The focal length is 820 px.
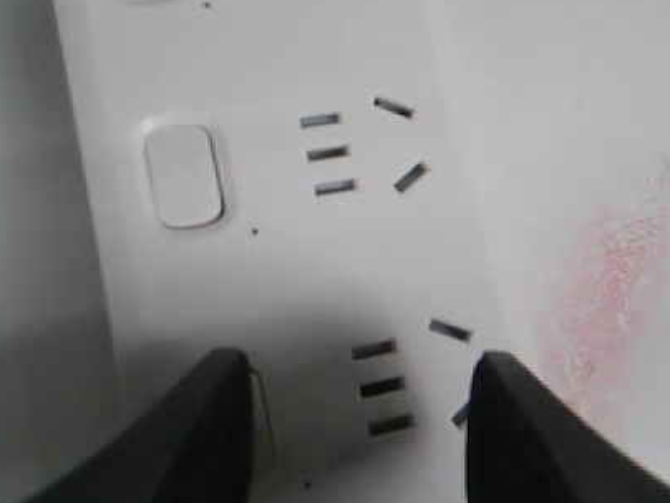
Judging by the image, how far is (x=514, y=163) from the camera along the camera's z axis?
18.5 cm

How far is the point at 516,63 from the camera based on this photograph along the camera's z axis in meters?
0.19

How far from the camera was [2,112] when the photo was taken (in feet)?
0.53

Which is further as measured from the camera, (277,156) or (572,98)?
(572,98)

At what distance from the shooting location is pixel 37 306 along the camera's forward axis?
15.7cm

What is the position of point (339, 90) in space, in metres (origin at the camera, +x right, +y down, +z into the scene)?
(0.001, -0.029, 0.147)

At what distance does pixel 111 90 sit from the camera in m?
0.14

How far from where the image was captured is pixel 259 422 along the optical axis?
13.2cm

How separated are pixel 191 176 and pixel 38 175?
4.1cm

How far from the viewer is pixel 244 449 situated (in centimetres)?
11.4

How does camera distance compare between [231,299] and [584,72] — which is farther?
[584,72]

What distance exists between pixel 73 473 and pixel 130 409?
0.05 m

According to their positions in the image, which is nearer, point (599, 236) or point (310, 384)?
point (310, 384)

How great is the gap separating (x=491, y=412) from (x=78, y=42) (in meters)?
0.09

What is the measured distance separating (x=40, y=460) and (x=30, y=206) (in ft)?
0.16

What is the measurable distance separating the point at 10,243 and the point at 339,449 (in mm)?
75

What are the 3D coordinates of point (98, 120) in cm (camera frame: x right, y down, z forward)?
(-4.0, -2.2, 13.8)

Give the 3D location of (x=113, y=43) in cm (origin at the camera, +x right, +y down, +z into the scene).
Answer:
(-3.8, -3.6, 14.0)

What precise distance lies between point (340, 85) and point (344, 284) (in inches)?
1.44

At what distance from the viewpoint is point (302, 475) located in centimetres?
13.2

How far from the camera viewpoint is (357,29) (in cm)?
15.1
